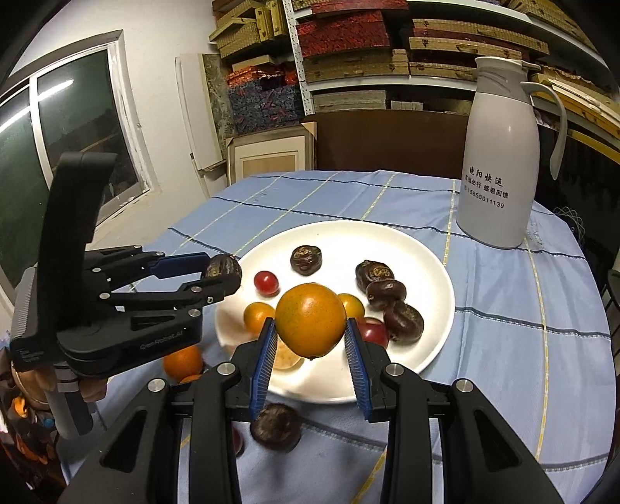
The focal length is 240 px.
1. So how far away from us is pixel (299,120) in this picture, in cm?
approximately 119.8 cm
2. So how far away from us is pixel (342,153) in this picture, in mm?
approximately 1120 mm
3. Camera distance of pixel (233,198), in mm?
approximately 597 mm
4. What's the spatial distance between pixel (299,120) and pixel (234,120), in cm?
approximately 52.4 cm
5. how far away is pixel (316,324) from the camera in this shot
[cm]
approximately 10.2 cm
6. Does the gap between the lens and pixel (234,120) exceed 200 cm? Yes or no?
no
